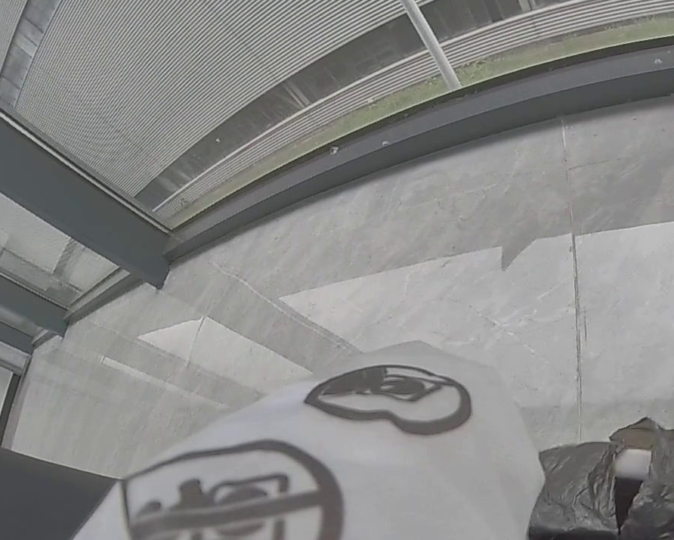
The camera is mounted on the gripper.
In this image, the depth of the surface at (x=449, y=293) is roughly 465 millimeters.
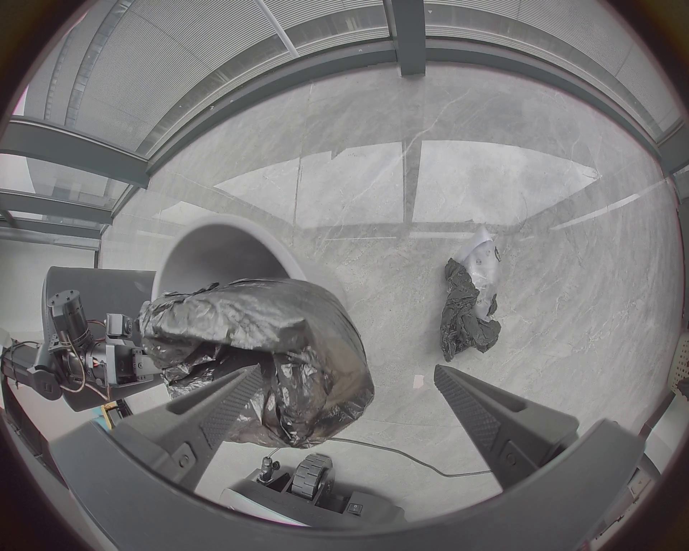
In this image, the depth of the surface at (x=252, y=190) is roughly 415 millimeters.
